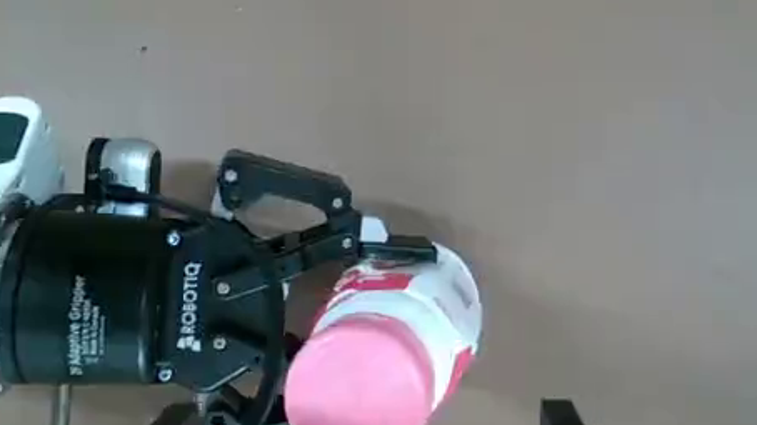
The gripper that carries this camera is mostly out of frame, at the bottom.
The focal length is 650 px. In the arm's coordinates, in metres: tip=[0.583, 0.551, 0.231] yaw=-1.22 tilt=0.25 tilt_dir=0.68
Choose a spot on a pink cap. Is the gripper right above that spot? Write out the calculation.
Pink cap: pixel (359, 395)
Where the gripper would land: (390, 387)
Offset right in the picture ≈ -0.009 m
Offset up in the picture ≈ -0.002 m
Picture right, in the arm's axes = (cos(yaw), sin(yaw)) = (cos(-1.22), sin(-1.22)) = (0.344, -0.939)
Picture up, in the arm's axes = (-sin(yaw), cos(yaw)) = (0.939, 0.344)
Move = offset right × picture right + offset up × picture up = -0.009 × (0.344, -0.939) + (-0.002) × (0.939, 0.344) = (-0.005, 0.008) m
Target = tip + move = (0.583, 0.551) + (-0.005, 0.008) = (0.578, 0.559) m
Distance to move = √((-0.005)² + 0.008²) = 0.009 m
Lined up (within 0.02 m)? 0.009 < 0.02, so yes
